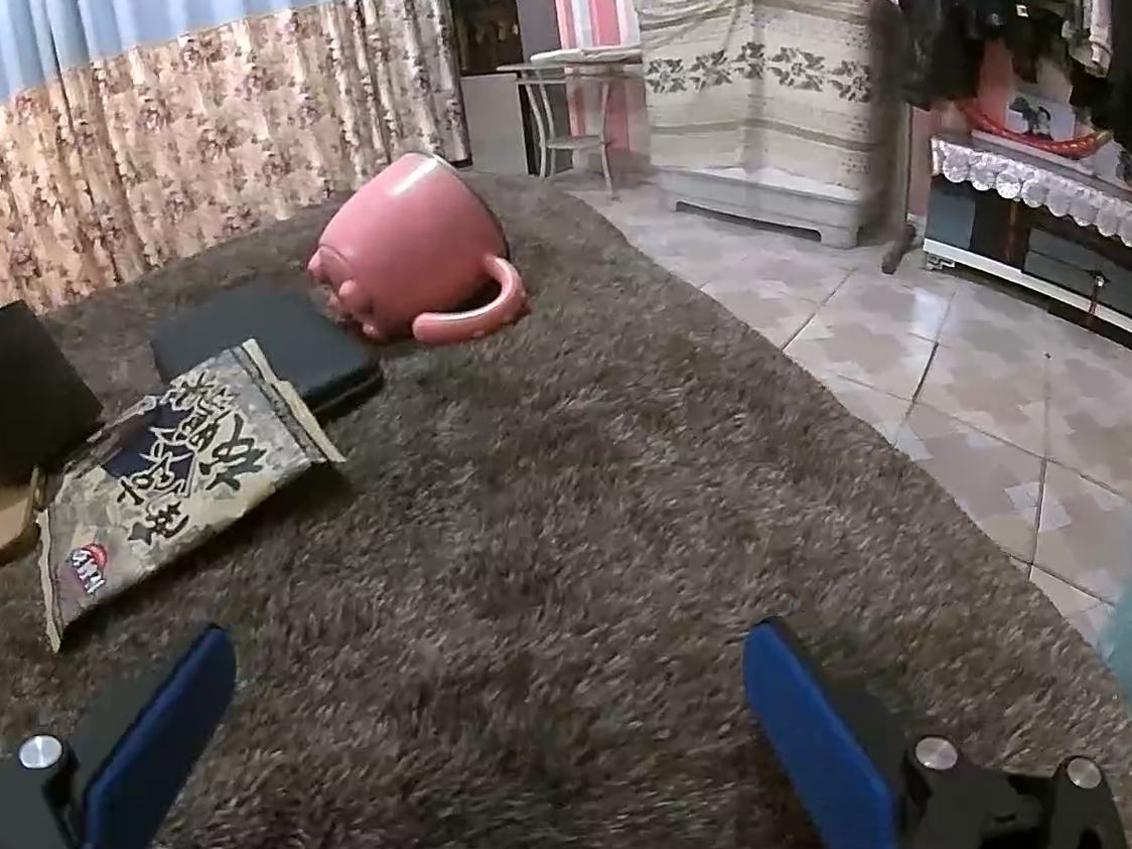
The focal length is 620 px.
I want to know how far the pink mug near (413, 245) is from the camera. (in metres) The pink mug near (413, 245) sits about 0.26 m away.
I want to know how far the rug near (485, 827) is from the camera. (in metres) The rug near (485, 827) sits about 0.11 m away.
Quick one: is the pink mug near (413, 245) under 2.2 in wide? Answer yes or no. no
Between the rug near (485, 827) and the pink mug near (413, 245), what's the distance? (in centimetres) Estimated: 22 cm.
